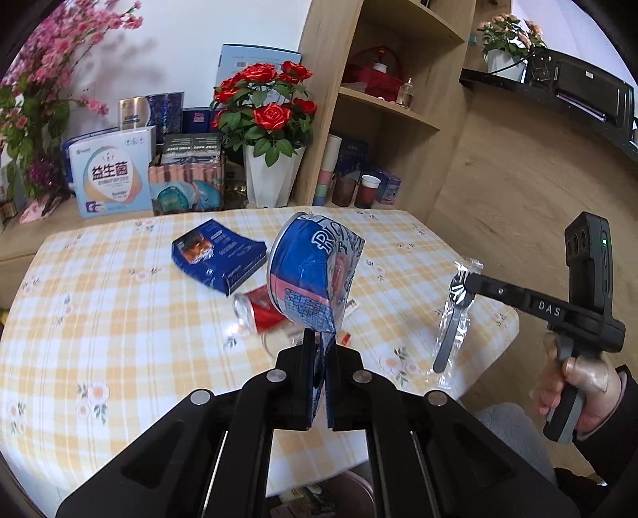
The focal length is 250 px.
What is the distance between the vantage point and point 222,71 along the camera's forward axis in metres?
0.561

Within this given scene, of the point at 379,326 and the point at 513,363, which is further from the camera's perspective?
the point at 513,363

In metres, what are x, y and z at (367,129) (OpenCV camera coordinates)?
(0.218, -0.585, 0.929)

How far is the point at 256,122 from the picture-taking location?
18.01 inches

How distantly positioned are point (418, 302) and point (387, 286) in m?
0.073

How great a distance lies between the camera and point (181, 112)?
1.798ft

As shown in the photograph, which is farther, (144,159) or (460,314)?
(144,159)

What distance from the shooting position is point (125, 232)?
43.5 cm

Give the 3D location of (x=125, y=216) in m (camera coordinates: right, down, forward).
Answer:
(-0.542, -0.137, 0.527)

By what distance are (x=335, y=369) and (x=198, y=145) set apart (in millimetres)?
735

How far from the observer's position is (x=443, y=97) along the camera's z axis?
616mm

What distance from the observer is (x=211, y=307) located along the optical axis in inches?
13.89

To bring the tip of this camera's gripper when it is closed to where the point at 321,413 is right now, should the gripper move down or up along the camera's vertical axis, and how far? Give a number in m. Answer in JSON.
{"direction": "down", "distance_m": 0.148}

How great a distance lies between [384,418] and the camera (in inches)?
2.30

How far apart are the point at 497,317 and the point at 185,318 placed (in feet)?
2.206

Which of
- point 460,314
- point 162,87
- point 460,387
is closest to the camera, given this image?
point 460,314

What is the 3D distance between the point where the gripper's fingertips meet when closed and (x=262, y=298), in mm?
200

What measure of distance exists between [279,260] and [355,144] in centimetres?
96.5

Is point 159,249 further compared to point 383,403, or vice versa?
point 159,249

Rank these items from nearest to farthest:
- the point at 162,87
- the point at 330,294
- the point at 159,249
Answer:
the point at 330,294
the point at 159,249
the point at 162,87

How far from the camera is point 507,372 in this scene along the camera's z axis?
1.996 ft

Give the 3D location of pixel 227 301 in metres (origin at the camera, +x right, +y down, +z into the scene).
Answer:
(-0.144, 0.058, 0.371)

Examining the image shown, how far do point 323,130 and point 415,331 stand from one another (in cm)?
51.3

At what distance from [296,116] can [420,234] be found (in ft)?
1.691

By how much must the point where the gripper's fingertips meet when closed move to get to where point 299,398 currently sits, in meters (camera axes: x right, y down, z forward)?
(-0.006, 0.009, -0.059)

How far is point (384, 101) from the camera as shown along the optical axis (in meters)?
0.546

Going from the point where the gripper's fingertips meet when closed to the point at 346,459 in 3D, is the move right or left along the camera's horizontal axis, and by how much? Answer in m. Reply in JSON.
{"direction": "right", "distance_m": 0.035}
